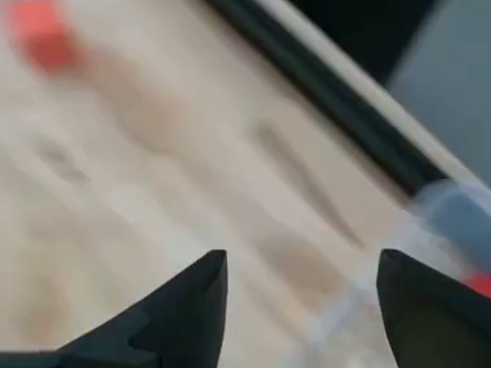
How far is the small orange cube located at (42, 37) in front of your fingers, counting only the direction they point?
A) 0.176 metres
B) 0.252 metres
A

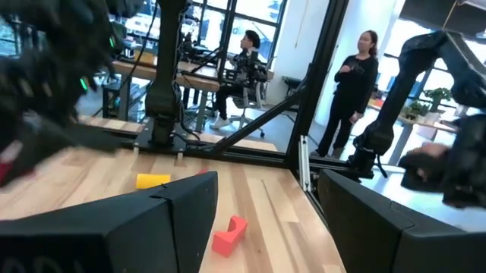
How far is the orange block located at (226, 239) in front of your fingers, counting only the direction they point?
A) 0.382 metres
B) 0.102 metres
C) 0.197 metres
C

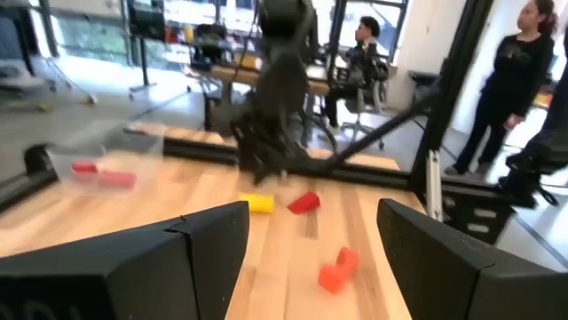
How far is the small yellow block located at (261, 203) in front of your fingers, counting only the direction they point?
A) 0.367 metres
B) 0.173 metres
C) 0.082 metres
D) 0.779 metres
A

